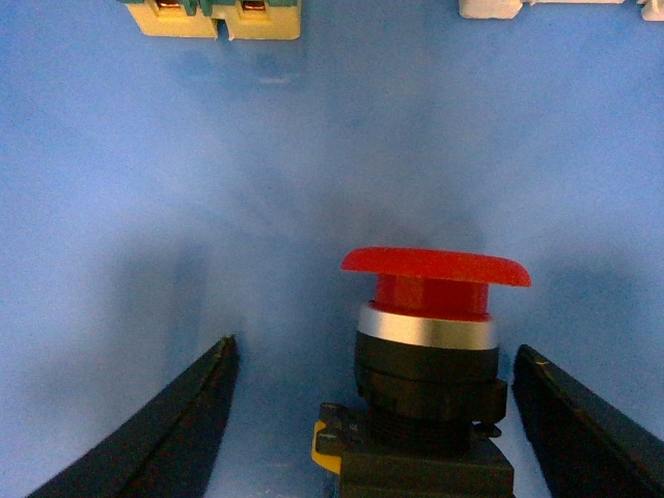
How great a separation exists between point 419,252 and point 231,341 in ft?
0.16

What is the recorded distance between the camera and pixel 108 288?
10.8 centimetres

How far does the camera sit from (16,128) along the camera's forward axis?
4.51 inches

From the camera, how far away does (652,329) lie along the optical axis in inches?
4.24

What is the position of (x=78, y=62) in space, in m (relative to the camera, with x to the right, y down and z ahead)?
(-0.073, -0.055, 0.118)

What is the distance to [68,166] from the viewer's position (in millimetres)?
113

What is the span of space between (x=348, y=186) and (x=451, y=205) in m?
0.03

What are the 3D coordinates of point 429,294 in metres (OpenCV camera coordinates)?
(0.020, 0.008, 0.085)

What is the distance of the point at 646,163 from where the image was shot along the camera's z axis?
114 mm

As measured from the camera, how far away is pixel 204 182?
0.11 m

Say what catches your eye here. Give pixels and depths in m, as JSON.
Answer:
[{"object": "button", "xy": [436, 311], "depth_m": 0.085}, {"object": "flat blue tray", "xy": [156, 187], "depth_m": 0.113}]

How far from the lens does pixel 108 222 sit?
11.1 centimetres

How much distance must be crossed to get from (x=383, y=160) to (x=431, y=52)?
0.120 feet

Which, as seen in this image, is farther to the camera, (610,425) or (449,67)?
(449,67)

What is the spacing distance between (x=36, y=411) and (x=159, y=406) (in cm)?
5.4

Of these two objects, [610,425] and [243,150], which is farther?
[243,150]

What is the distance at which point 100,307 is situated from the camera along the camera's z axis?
0.352 feet
